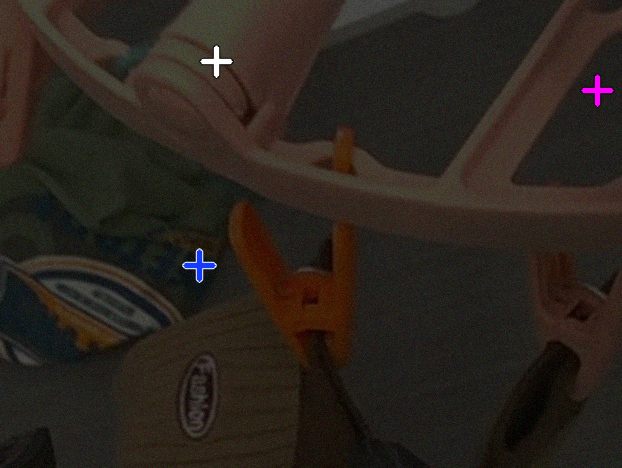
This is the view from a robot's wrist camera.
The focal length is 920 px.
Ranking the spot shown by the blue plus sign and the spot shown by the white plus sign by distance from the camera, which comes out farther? The spot shown by the blue plus sign
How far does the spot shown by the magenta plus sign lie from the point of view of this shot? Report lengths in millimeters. 652mm
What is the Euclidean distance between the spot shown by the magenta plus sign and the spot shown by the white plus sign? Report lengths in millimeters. 510mm
